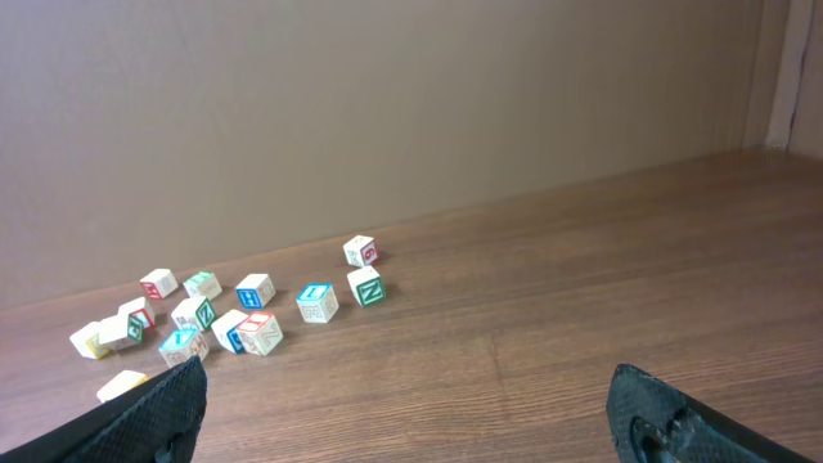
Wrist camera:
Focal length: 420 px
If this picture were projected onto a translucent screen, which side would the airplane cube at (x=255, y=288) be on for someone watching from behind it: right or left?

right

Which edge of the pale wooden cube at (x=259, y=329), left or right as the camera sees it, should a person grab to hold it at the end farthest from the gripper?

left

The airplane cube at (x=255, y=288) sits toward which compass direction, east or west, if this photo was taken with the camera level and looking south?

east

